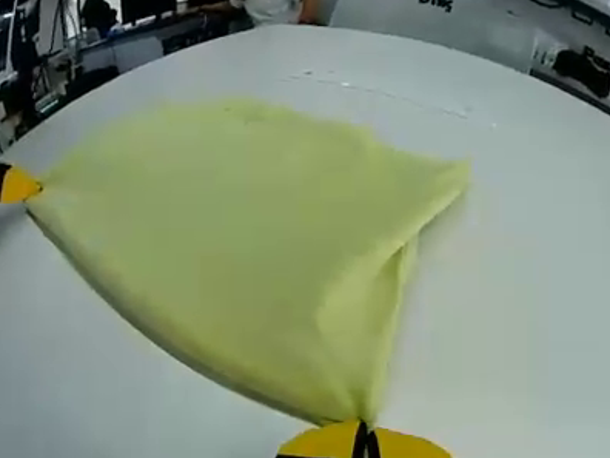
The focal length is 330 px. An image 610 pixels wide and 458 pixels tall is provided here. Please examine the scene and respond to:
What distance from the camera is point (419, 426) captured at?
10.6cm

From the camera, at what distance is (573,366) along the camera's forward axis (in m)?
0.115

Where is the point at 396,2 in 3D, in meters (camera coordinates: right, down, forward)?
(0.598, -1.786, 1.995)

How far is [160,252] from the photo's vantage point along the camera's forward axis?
0.168 metres

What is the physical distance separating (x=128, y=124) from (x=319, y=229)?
0.281m

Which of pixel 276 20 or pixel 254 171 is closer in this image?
pixel 254 171

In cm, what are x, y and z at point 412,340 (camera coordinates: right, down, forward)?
(4.8, 5.0, 13.6)

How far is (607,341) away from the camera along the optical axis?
0.397 ft

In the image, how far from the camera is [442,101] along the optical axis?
37.9 cm

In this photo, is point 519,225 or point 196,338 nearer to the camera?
point 196,338

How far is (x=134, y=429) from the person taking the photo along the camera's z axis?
0.350 ft

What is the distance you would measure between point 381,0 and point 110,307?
270.5 cm

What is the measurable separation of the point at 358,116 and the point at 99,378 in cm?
31.0

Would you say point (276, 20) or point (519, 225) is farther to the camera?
point (276, 20)

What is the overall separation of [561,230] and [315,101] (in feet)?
0.927

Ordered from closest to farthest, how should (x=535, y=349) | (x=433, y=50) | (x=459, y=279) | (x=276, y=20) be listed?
(x=535, y=349)
(x=459, y=279)
(x=433, y=50)
(x=276, y=20)

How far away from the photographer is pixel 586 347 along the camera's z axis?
12.1 cm

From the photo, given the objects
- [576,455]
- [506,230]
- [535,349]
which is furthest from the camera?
[506,230]

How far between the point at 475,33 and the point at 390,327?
174.4cm

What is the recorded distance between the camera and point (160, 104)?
385 mm

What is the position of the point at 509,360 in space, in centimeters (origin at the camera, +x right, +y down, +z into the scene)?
(9.6, 6.1, 12.3)

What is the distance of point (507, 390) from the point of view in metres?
0.112

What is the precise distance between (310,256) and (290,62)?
0.456m
